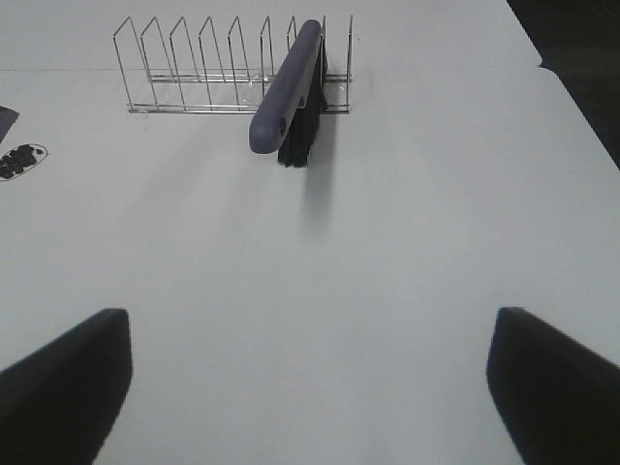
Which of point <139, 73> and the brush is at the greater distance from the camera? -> Point <139, 73>.
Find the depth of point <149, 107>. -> 67.7cm.
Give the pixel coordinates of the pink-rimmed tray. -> Not in this picture.
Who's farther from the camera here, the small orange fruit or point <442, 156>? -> Not in the image.
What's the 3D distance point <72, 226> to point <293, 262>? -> 24.1cm.
